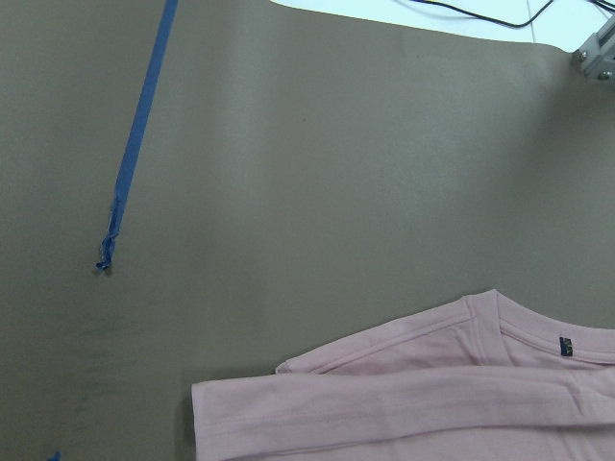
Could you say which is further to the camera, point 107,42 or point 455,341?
point 107,42

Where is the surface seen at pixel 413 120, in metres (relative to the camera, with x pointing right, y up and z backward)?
(0.086, 0.092, -0.366)

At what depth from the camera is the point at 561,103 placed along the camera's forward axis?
0.393 meters

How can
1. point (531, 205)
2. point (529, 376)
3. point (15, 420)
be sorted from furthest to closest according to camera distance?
point (531, 205) → point (529, 376) → point (15, 420)

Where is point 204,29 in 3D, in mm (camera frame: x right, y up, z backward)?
(-87, 170, -373)

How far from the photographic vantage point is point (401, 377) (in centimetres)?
28.5

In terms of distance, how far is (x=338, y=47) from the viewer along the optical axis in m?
0.384

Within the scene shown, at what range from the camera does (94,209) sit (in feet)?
0.993

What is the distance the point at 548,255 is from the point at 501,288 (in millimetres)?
50

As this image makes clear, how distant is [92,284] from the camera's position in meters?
0.284

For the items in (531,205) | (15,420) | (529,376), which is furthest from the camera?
(531,205)

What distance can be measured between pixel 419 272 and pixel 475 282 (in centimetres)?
4.1

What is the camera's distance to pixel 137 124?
1.086ft

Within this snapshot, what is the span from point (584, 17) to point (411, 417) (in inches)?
23.45

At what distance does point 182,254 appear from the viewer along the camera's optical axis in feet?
0.981

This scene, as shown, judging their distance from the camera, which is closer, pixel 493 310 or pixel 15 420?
pixel 15 420

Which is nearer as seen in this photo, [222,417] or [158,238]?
[222,417]

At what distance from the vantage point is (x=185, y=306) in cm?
28.6

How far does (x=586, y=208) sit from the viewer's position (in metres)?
0.355

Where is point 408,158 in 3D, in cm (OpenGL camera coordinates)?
(7.9, 5.8, -35.1)

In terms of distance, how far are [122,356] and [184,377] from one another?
0.039 metres

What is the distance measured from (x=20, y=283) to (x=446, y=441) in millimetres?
282

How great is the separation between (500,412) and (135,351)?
232 millimetres
